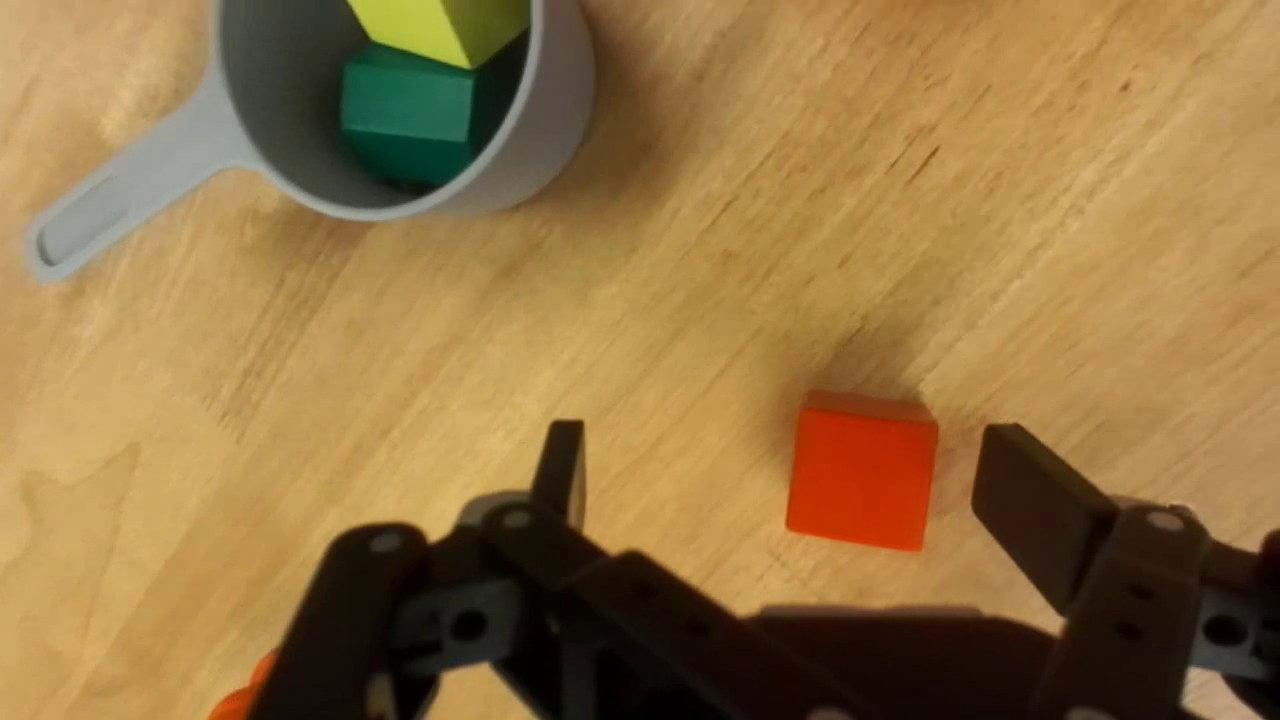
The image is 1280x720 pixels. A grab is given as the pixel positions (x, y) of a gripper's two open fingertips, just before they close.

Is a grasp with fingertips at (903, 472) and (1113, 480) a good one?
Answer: No

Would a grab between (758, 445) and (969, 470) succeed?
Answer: Yes

